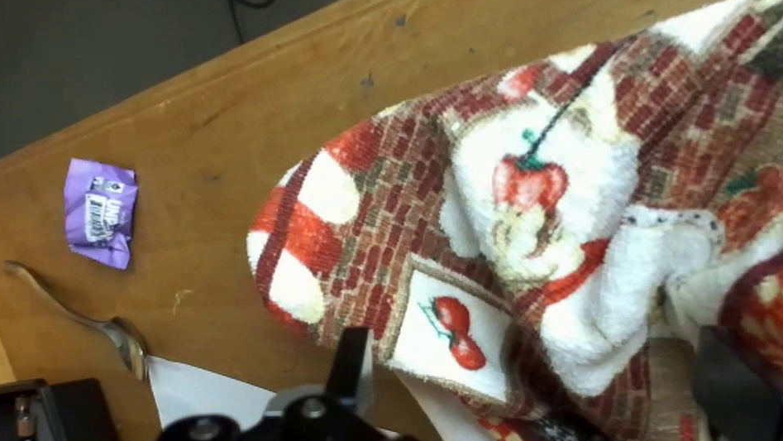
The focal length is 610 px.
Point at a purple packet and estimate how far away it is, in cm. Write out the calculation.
Position in the image: (101, 189)
Edges: (92, 259), (103, 164)
Size in the image = √((103 - 92)² + (259 - 164)²) = 96 px
Real size ≈ 6.8 cm
Distance = focal length · real size / size in the image = 610 · 6.8 / 96 = 43.2 cm
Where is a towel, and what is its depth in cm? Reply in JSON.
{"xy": [670, 182], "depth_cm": 17.6}
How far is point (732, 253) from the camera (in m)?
0.167
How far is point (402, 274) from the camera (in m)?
0.237
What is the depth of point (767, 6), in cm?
14.9
